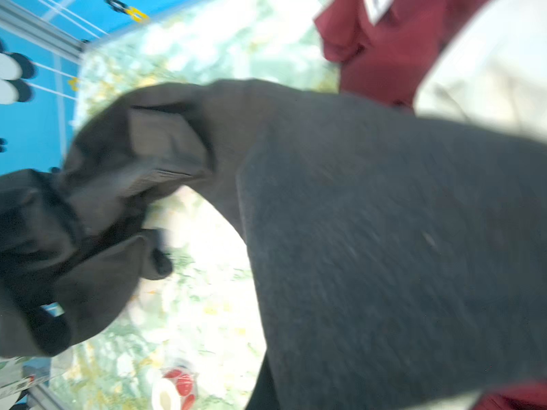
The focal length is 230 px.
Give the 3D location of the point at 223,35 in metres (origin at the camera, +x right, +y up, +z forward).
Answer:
(-0.069, 0.225, 0.322)

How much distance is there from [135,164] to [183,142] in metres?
0.070

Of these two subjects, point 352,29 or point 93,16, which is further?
point 93,16

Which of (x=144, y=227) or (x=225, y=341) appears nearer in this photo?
(x=225, y=341)

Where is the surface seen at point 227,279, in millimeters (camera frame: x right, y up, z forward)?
(-60, -92, 308)

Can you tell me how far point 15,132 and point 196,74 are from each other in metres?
0.476

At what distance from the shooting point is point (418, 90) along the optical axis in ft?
0.507

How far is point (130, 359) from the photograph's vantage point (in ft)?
1.286

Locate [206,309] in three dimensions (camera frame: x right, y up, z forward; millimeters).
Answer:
(-90, -134, 323)

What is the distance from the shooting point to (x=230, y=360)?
0.302 metres

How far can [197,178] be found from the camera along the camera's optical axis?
31.9 cm

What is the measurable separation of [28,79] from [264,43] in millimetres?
575

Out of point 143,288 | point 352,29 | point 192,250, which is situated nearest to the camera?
point 352,29

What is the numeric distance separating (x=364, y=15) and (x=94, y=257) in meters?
0.407

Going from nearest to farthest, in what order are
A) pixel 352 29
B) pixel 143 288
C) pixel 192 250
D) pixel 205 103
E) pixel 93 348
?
pixel 352 29 < pixel 205 103 < pixel 192 250 < pixel 143 288 < pixel 93 348

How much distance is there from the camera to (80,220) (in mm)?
311

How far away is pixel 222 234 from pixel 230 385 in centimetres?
18.0

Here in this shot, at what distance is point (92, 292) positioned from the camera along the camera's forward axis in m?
0.329

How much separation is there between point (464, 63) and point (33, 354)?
480 millimetres

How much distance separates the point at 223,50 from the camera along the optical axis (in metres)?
0.322

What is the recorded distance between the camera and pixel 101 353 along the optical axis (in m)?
0.429

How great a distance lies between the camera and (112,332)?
1.363 feet

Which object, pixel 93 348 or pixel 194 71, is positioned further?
pixel 93 348
